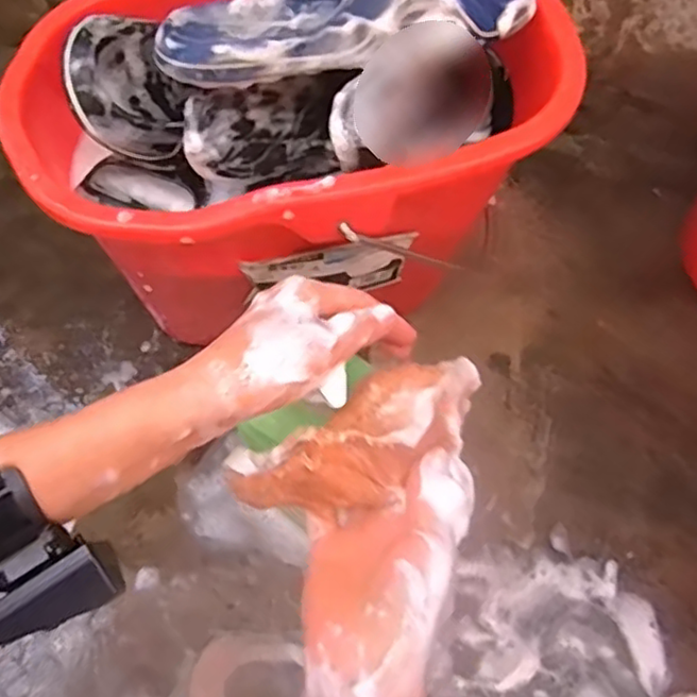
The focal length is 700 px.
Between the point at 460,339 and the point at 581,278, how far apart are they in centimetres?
15.7

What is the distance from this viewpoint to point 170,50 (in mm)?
444

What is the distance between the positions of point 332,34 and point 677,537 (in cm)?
51.1

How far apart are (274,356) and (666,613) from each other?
0.448m

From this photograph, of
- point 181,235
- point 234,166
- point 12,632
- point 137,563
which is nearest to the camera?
point 12,632

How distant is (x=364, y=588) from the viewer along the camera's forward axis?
1.202 feet

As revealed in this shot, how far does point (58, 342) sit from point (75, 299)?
53 mm

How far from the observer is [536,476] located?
0.665 metres

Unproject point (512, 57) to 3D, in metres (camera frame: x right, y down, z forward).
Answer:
(0.121, -0.216, 0.513)

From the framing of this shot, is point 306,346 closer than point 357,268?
Yes

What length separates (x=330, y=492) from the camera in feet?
1.334

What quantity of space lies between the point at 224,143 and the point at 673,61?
1.684ft

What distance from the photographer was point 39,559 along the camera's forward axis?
0.345 m

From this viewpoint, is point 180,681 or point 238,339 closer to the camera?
point 238,339

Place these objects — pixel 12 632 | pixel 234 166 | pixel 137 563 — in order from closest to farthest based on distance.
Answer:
pixel 12 632 → pixel 234 166 → pixel 137 563

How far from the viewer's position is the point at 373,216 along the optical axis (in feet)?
1.479

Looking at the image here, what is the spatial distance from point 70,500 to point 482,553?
1.301ft

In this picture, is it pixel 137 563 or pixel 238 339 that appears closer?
pixel 238 339

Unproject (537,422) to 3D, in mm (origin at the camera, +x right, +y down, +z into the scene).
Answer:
(178, 69, 688)

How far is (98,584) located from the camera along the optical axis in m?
0.346

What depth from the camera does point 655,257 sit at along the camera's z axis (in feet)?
2.557

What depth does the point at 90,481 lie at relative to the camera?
0.343 m

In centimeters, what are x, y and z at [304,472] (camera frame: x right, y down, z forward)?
(-2.5, 6.8, 39.4)
